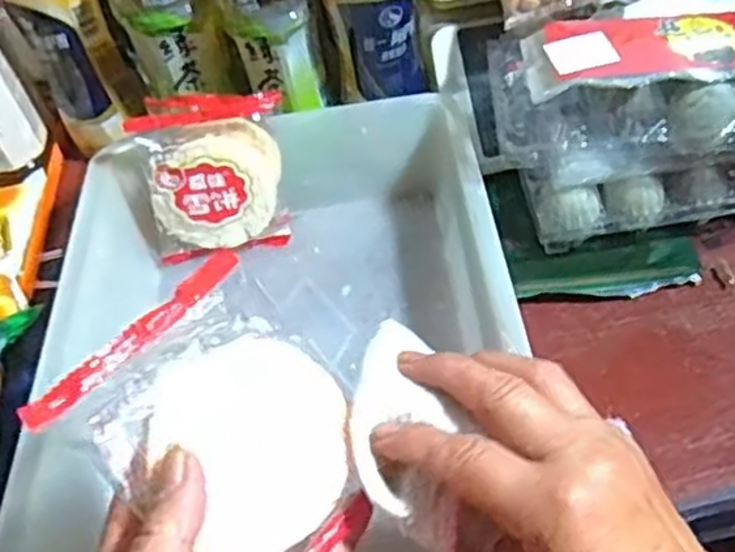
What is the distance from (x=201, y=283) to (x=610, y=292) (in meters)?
0.300

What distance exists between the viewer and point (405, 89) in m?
0.582

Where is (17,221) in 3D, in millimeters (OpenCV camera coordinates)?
(-235, -42, 613)

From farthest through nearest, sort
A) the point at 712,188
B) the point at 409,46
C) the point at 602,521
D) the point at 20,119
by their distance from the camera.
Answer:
the point at 20,119
the point at 409,46
the point at 712,188
the point at 602,521

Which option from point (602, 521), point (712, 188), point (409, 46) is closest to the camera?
point (602, 521)

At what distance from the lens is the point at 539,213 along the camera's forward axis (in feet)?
1.740

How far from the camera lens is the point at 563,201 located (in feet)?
1.700

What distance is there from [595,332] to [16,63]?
1.516 feet

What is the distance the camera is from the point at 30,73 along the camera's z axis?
644 millimetres

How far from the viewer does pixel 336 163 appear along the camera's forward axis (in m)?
0.596

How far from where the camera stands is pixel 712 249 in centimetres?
53.1

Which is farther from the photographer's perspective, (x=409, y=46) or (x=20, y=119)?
(x=20, y=119)

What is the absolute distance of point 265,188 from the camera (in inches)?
22.15

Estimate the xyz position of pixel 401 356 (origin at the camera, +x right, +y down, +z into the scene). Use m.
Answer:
(0.015, 0.031, 0.332)

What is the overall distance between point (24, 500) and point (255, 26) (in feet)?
0.978

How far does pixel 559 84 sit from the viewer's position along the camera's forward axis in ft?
1.511

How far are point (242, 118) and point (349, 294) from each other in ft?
0.449

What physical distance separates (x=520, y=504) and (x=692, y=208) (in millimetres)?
326

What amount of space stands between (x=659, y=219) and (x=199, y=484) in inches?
14.00

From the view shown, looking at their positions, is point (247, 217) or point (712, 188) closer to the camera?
point (712, 188)

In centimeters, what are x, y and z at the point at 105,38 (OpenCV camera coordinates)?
(-18.3, -17.1, 60.4)

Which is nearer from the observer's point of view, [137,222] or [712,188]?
[712,188]

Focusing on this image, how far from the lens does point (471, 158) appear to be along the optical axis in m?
0.518
